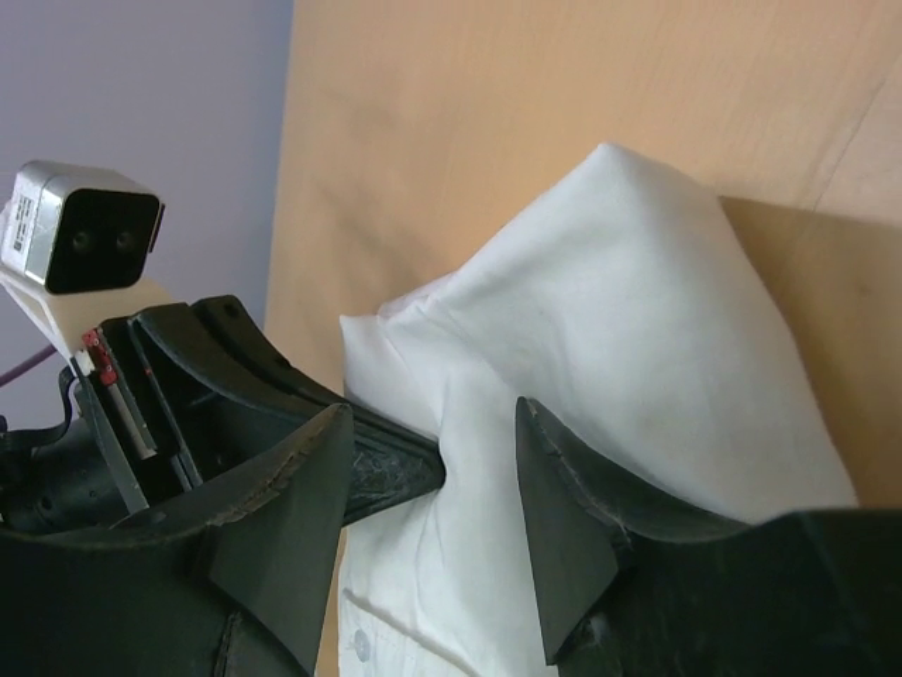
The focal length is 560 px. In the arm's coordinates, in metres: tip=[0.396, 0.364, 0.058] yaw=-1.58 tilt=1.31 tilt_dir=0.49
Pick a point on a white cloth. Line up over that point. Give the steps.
White cloth: pixel (634, 325)
Spot straight below the gripper: (492, 414)
Offset right in the picture ≈ 0.060 m
Offset up in the picture ≈ 0.016 m
Picture right, in the arm's axes = (cos(yaw), sin(yaw)) = (cos(-1.58), sin(-1.58)) = (-0.009, -1.000)
Picture up, in the arm's axes = (-sin(yaw), cos(yaw)) = (1.000, -0.009)
Move = offset right × picture right + offset up × picture up = 0.060 × (-0.009, -1.000) + 0.016 × (1.000, -0.009) = (0.015, -0.060) m
Goal = tip + move = (0.396, 0.364) + (0.015, -0.060) = (0.411, 0.304) m
Distance to move = √(0.015² + (-0.060)²) = 0.062 m
Lined up already (within 0.02 m)? 0.062 ≥ 0.02, so no
